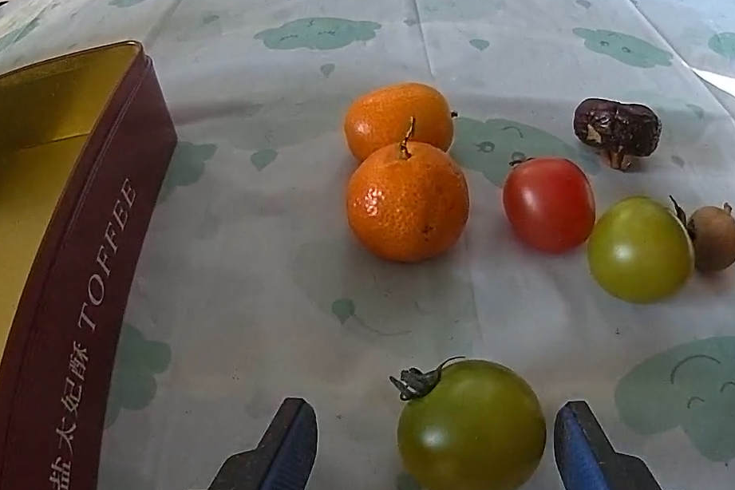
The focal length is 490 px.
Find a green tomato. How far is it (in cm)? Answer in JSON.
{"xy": [472, 430], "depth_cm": 10.7}
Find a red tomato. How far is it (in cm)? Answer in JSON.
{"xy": [547, 203], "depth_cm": 15.7}
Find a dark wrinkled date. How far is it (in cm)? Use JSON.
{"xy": [616, 129], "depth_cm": 18.4}
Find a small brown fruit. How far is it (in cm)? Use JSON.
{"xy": [716, 238], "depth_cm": 16.1}
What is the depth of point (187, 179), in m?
0.18
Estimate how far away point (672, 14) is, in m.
0.32
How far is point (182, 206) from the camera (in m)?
0.18
